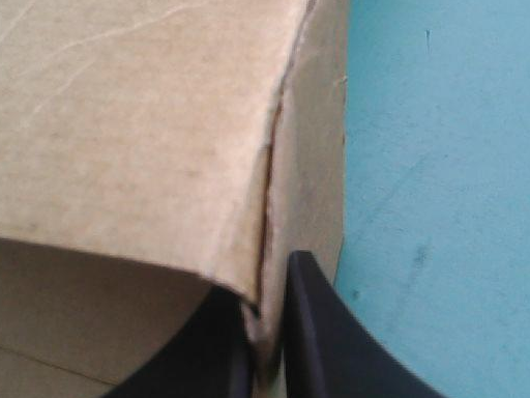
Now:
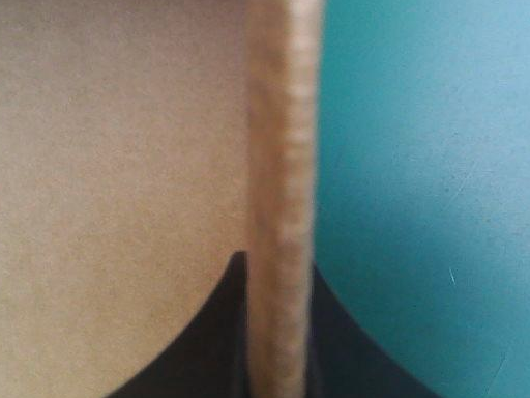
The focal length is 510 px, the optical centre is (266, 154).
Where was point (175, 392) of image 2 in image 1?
on the gripper
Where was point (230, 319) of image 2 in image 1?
on the gripper
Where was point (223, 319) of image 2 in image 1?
on the gripper
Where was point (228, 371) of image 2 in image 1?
on the gripper
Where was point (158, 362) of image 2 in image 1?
on the gripper
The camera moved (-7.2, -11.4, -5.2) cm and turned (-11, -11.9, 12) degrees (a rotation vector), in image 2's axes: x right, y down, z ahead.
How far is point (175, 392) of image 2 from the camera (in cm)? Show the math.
In image 1: it moves with the camera, so can't triangulate
Estimated depth ≈ 6.6 cm
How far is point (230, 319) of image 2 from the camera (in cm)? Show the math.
In image 1: it moves with the camera, so can't triangulate
Estimated depth ≈ 8.7 cm
